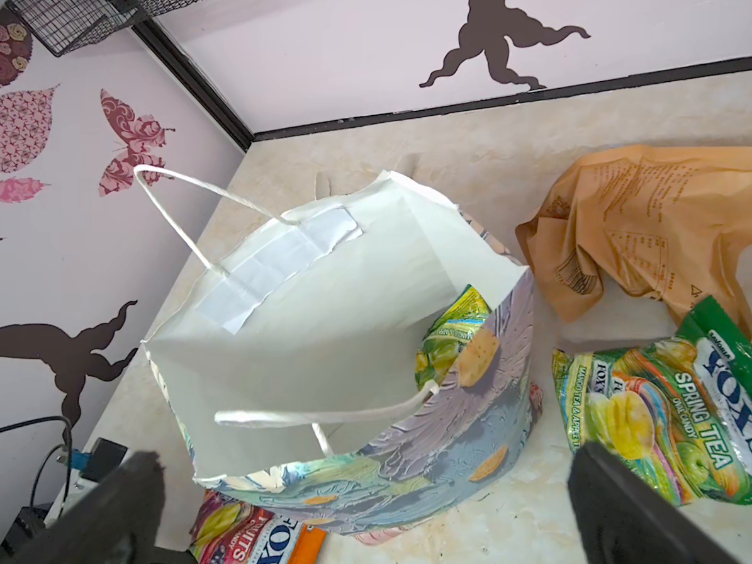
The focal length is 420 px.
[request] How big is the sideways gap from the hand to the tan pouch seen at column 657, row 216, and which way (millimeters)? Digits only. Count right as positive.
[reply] 255
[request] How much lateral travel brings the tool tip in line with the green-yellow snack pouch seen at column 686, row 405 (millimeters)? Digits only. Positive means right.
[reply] 242
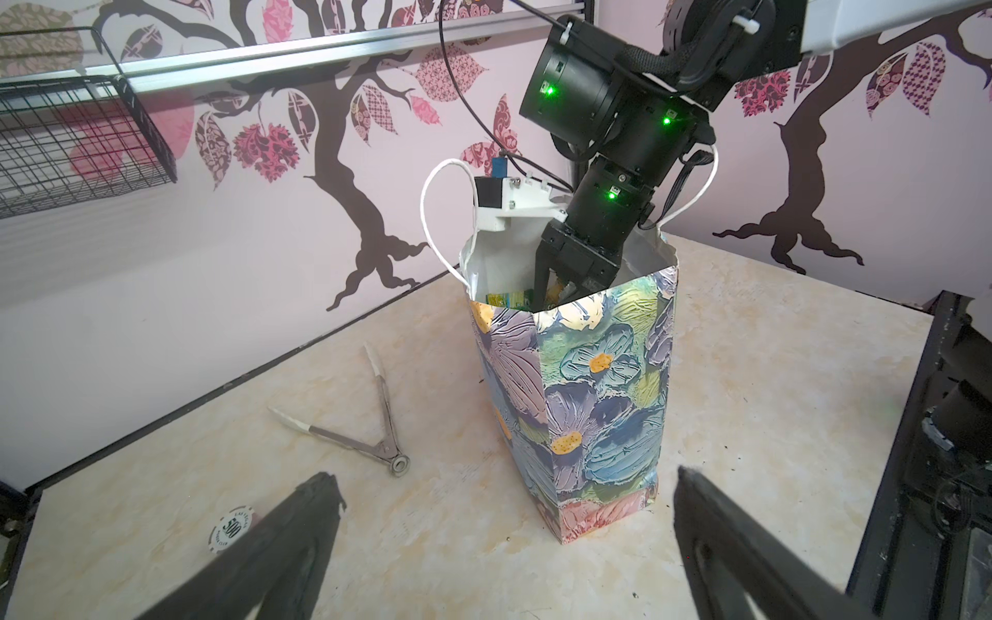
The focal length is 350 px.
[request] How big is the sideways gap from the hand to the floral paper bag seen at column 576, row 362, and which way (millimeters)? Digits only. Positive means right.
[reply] 55
